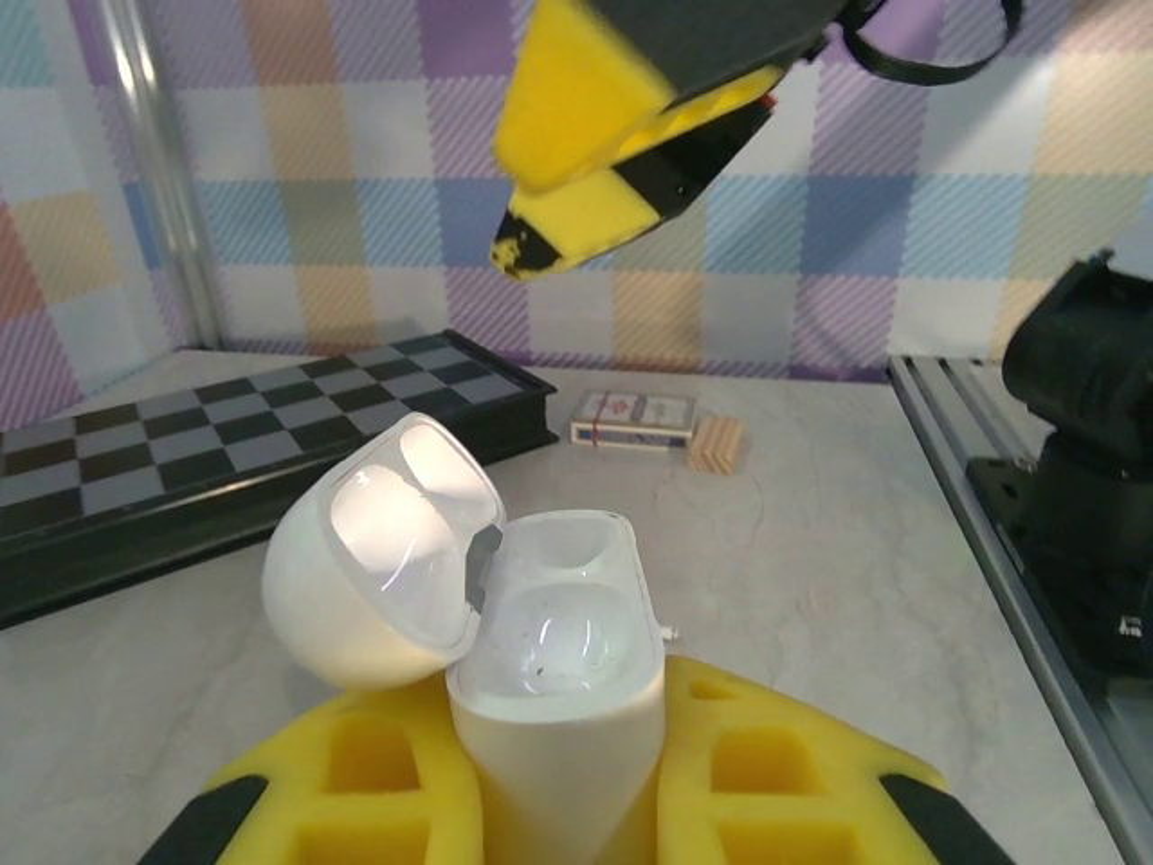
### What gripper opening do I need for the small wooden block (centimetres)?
3.2 centimetres

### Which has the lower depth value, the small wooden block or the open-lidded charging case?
the open-lidded charging case

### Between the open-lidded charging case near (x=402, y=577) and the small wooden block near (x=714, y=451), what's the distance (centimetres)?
43.4 centimetres

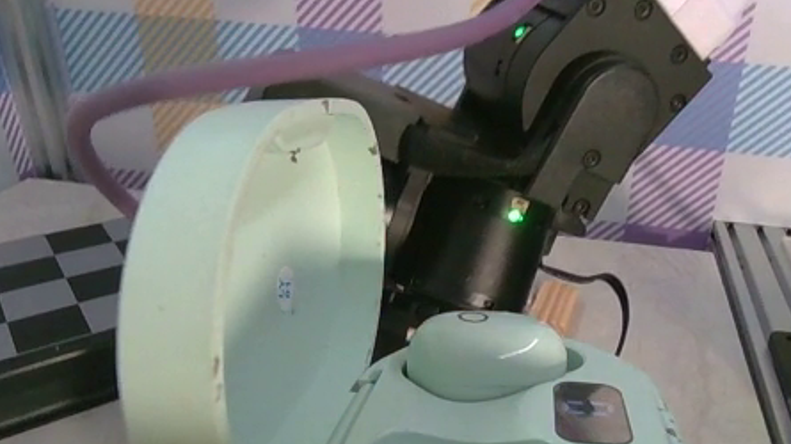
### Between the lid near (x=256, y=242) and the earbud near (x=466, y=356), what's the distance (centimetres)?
2.6 centimetres

